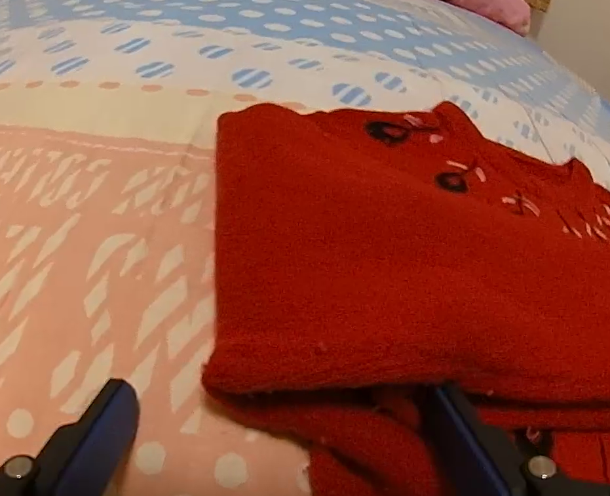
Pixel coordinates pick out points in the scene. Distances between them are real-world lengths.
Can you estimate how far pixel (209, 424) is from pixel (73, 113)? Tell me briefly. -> Just about 8.1 inches.
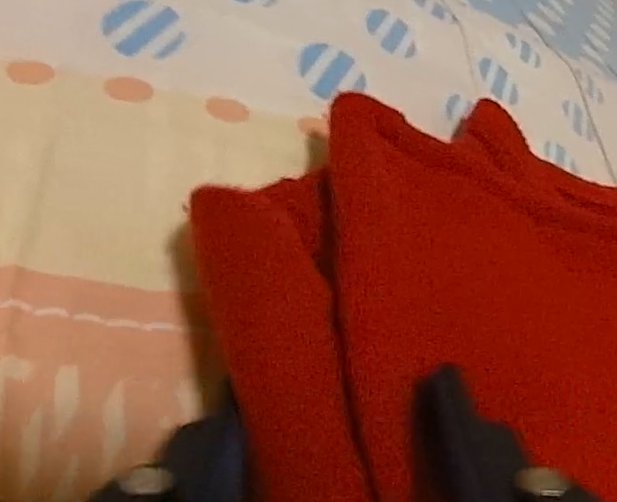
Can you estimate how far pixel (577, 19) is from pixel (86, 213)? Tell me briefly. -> Just about 20.5 inches.
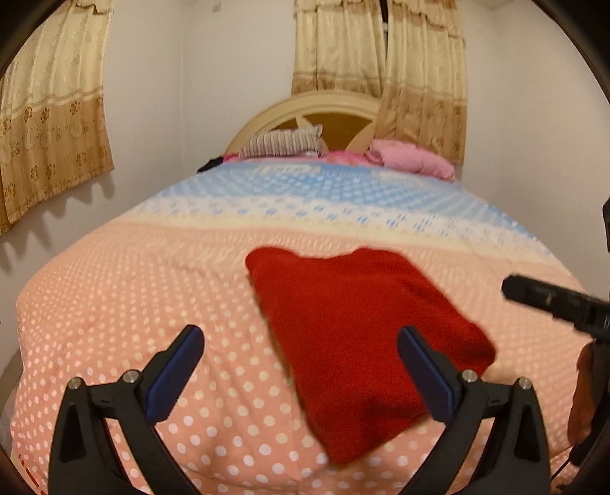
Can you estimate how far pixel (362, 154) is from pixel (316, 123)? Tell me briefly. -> Just about 17.6 inches.
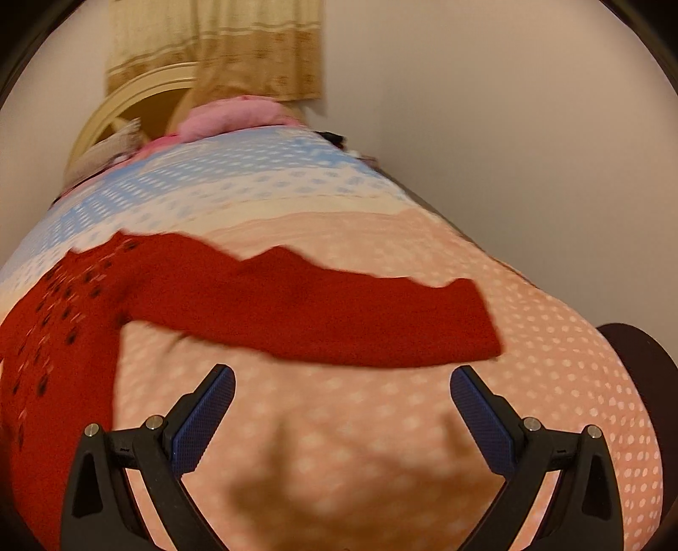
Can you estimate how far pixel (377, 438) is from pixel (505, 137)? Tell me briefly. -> Just about 47.1 inches.
